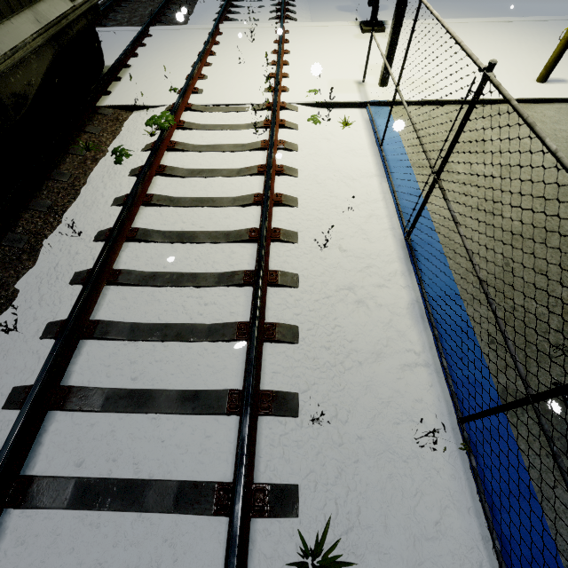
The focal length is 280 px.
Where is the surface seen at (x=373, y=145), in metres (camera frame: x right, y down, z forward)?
(1.76, -2.73, 5.59)

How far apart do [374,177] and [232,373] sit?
408 cm

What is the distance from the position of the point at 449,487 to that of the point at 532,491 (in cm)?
71

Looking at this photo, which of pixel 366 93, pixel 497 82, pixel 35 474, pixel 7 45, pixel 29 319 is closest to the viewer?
pixel 497 82

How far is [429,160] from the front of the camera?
11.4 feet

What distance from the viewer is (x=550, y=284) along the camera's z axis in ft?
12.1

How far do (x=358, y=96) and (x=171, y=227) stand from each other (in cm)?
521

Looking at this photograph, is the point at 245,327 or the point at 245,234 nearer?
the point at 245,327

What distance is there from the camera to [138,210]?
4406 millimetres

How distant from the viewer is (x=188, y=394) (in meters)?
2.93

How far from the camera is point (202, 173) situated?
197 inches

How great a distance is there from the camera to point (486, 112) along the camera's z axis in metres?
6.12

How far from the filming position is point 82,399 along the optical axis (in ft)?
9.48

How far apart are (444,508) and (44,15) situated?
922 cm

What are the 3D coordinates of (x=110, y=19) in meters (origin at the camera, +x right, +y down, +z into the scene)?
(-6.23, -9.48, 10.20)

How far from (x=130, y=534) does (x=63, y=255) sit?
3.61m

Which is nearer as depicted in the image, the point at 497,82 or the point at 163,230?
the point at 497,82

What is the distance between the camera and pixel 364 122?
606 centimetres

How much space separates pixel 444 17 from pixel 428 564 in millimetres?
14788

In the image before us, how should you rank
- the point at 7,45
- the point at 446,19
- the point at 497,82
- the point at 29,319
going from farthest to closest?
1. the point at 446,19
2. the point at 7,45
3. the point at 29,319
4. the point at 497,82

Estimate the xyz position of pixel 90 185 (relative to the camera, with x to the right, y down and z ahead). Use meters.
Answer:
(-3.45, -1.77, 5.08)

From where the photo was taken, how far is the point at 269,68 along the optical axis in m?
7.34

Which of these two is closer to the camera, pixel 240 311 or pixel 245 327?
pixel 245 327
